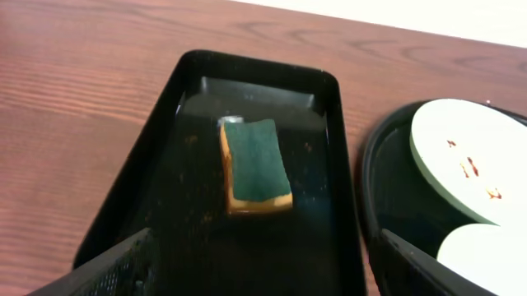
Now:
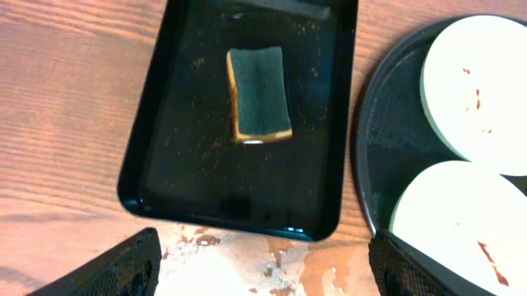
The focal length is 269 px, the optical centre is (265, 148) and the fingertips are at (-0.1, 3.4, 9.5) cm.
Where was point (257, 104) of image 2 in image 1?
[253, 170]
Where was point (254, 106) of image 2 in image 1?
[250, 171]
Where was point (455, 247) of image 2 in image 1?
out of view
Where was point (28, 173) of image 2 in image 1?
out of view
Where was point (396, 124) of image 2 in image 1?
[400, 195]
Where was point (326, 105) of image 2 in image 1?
[325, 175]
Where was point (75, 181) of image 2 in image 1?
[20, 269]
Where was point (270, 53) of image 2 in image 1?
[264, 124]
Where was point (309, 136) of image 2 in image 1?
[311, 207]
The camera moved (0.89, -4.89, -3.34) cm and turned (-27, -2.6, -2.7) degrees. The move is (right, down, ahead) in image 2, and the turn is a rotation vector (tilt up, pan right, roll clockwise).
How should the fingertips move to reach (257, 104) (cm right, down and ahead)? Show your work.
In image 1: (253, 170)
Lens distortion: small
Corrected for the turn = (253, 170) rotated by (27, 2.6, 2.7) degrees = (267, 37)
Parallax in y = 37 − 104 = -67 px
Pixels from centre = 37 − 148 = -111 px
Depth = (focal length × move down − pixels from centre × move ahead) / parallax = (269 × (-4.89) − (-111) × (-3.34)) / (-67) = (-1315.41 − 370.74) / (-67) = -1686.15 / (-67) = 25.2 cm
Right of the camera = (x − centre x) × depth / focal length = (257 − 265) × 25.2 / 269 = -0.7 cm
Down from the camera = (y − centre y) × depth / focal length = (104 − 148) × 25.2 / 269 = -4.1 cm
Offset = (right, down, depth) − fingertips = (-0.7, -4.1, 25.2) − (-0.1, 3.4, 9.5) = (-0.6, -7.5, 15.7) cm
Between the fingers? no
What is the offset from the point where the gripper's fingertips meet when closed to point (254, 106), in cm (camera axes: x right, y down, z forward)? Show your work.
In image 1: (250, 171)
Lens distortion: small
Corrected for the turn = (250, 171) rotated by (27, 2.6, 2.7) degrees = (264, 38)
Parallax in y = 38 − 106 = -68 px
Pixels from centre = 38 − 148 = -110 px
Depth = (focal length × move down − pixels from centre × move ahead) / parallax = (269 × (-4.89) − (-110) × (-3.34)) / (-68) = (-1315.41 − 367.4) / (-68) = -1682.81 / (-68) = 24.7 cm
Right of the camera = (x − centre x) × depth / focal length = (254 − 265) × 24.7 / 269 = -1.0 cm
Down from the camera = (y − centre y) × depth / focal length = (106 − 148) × 24.7 / 269 = -3.9 cm
Offset = (right, down, depth) − fingertips = (-1.0, -3.9, 24.7) − (-0.1, 3.4, 9.5) = (-0.9, -7.3, 15.2) cm
Between the fingers? no
